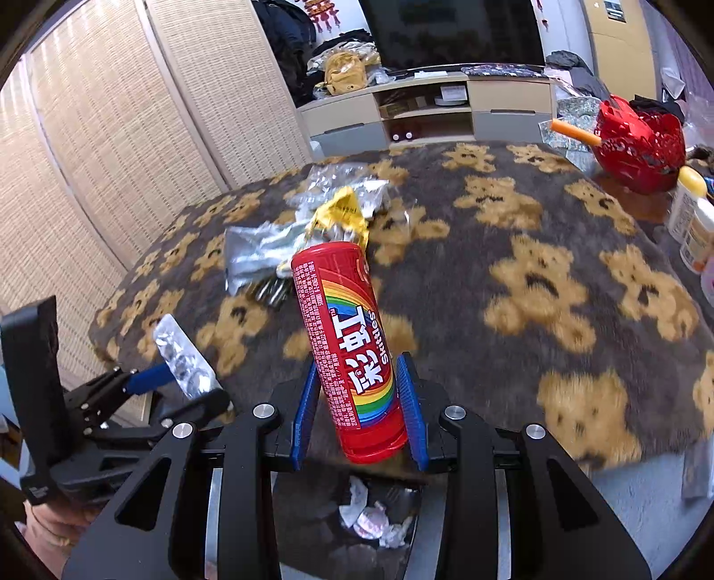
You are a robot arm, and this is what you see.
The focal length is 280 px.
### Give the 3D distance separating point column 239, row 263 and point column 238, row 327. I need it in millimeters. No need to be exact. Write numbers in words.
sixty-nine millimetres

### I'd like the distance from the camera to point column 338, row 225. I need it in millimeters. No need to be exact. Write numbers in words.
two hundred fifty-six millimetres

### Camera distance of point column 455, row 349 (millimeters)? No need to be exact. Write numbers in words.
one hundred ninety-one millimetres

### Give me the direct distance from point column 229, row 348 to point column 338, row 225. I need it in millimeters. No need to be exact. Write numbers in words.
one hundred seventy millimetres

### Please report how much more distance separates the camera from point column 160, row 190 than from point column 229, row 348. I need it in millimeters. No need to be exact. Write numbers in words.
four hundred thirty-four millimetres

### Point column 239, row 263 is less than 100 millimetres from camera, true? Reply YES or NO.
NO

### Say how far point column 264, row 69 is from point column 160, row 190. I need it in millimeters. No need to be exact. Write numbers in words.
six hundred forty-two millimetres

### Check if point column 264, row 69 is closer to camera than point column 238, row 327. Reply YES or NO.
NO

